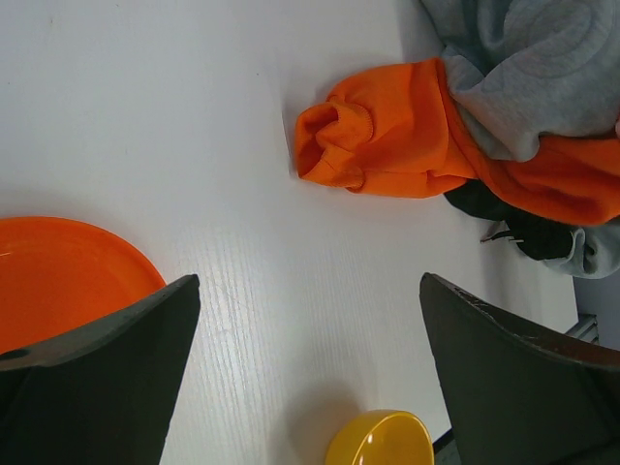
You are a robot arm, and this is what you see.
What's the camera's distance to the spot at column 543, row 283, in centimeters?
Roughly 65.0 cm from the viewpoint.
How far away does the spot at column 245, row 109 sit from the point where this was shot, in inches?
Roughly 12.3 in.
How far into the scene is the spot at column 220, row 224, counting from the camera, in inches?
It's about 11.5 in away.
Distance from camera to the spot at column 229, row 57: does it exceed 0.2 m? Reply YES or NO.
YES
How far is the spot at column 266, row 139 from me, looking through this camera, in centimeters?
Somewhere near 32.2 cm.
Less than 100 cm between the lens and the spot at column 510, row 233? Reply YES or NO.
YES
